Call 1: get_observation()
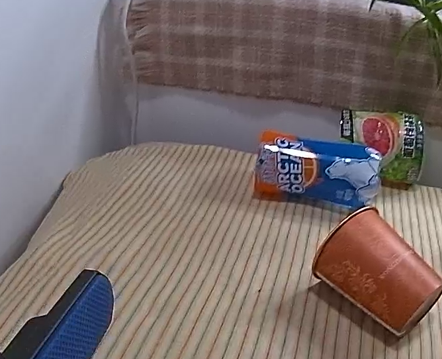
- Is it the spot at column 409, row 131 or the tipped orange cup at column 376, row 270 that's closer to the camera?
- The tipped orange cup at column 376, row 270.
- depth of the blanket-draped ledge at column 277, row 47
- 456 mm.
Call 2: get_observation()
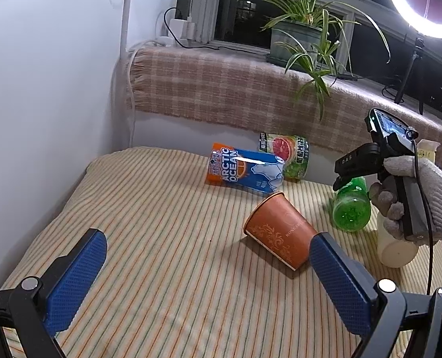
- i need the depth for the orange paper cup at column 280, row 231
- 269 mm.
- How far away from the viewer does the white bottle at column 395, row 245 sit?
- 274 mm.
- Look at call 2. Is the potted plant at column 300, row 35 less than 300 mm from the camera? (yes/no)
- No.
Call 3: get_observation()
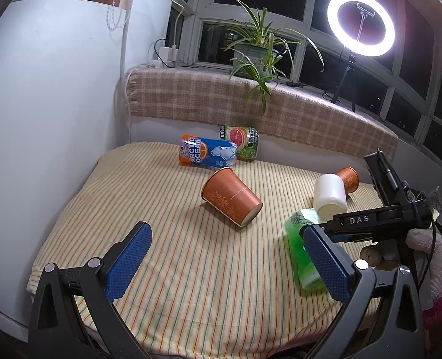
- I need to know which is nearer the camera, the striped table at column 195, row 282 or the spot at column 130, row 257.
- The spot at column 130, row 257.
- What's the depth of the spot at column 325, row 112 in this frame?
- 420 mm.
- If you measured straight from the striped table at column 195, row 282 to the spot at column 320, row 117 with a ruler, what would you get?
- 483 mm.
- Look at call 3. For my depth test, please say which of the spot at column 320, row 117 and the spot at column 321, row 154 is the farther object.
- The spot at column 321, row 154.
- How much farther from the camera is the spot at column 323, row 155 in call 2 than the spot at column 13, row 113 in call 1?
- 123 mm.
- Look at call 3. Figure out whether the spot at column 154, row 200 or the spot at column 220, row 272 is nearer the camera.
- The spot at column 220, row 272.
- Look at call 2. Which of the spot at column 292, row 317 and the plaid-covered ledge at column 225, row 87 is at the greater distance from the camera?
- The plaid-covered ledge at column 225, row 87.
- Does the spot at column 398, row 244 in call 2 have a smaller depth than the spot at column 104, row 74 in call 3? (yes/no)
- Yes.
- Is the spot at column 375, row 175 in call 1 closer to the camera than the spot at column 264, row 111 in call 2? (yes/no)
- Yes.
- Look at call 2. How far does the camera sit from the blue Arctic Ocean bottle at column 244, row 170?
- 386 mm.
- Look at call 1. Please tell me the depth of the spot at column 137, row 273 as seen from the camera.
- 320 mm.
